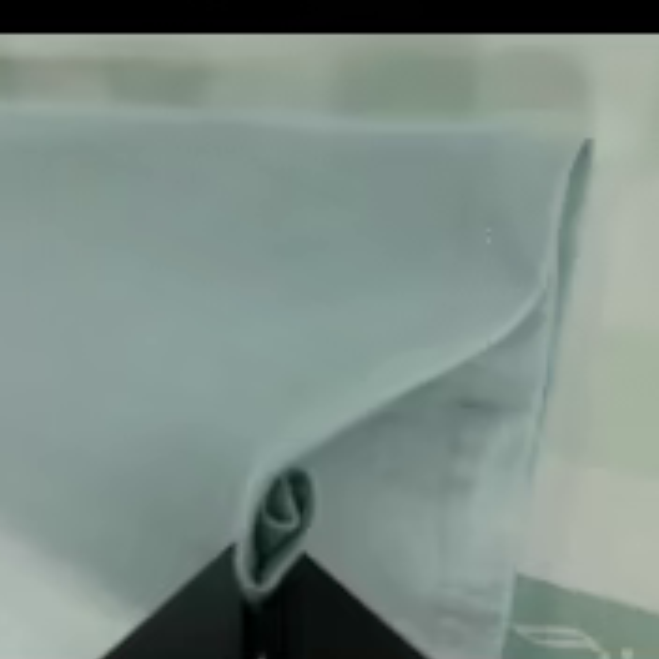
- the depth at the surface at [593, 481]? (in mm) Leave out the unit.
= 237
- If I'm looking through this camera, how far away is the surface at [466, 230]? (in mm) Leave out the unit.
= 230
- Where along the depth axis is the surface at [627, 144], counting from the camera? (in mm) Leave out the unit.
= 206
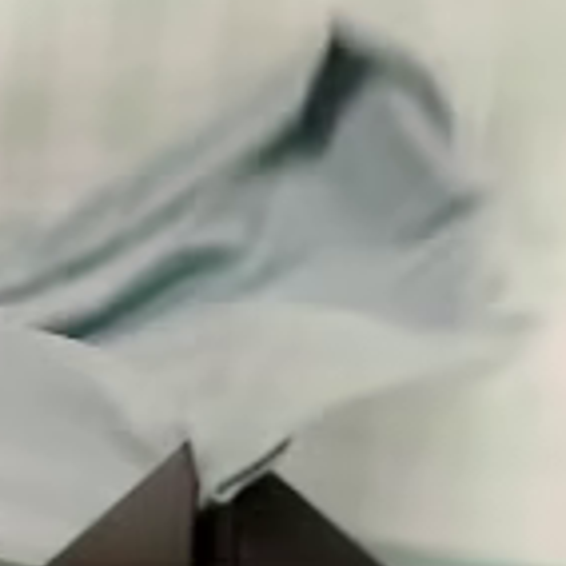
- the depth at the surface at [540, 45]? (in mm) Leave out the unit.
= 429
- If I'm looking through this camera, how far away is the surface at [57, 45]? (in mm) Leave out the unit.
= 540
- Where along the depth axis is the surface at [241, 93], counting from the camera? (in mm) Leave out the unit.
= 488
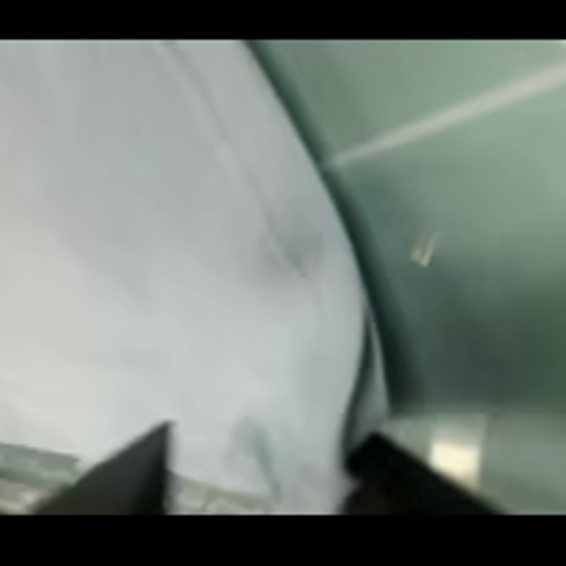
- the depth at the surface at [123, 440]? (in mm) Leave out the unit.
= 280
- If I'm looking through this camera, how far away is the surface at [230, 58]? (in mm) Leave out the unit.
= 127
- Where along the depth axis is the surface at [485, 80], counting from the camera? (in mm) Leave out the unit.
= 109
